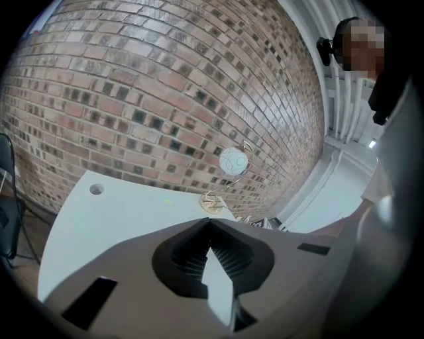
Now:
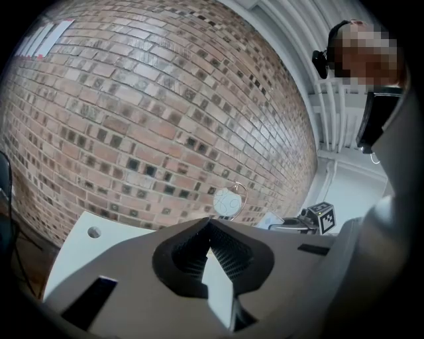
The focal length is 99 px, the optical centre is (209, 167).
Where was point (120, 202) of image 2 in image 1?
[125, 159]
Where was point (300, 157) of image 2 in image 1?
[307, 137]
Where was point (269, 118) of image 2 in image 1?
[282, 86]
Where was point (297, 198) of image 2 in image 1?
[298, 179]
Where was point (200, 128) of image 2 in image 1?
[211, 83]
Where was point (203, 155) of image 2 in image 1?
[212, 111]
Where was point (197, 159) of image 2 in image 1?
[205, 114]
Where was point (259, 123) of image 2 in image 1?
[271, 89]
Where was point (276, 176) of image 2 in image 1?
[282, 149]
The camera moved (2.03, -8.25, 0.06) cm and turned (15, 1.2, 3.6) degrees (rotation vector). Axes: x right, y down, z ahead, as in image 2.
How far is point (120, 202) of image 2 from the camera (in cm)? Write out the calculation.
In image 1: (125, 159)
Lens distortion: too large to triangulate
Depth by eye ≈ 36.1 cm
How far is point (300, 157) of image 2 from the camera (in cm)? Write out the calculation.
In image 1: (307, 137)
Lens distortion: too large to triangulate
Depth by eye ≈ 106.0 cm
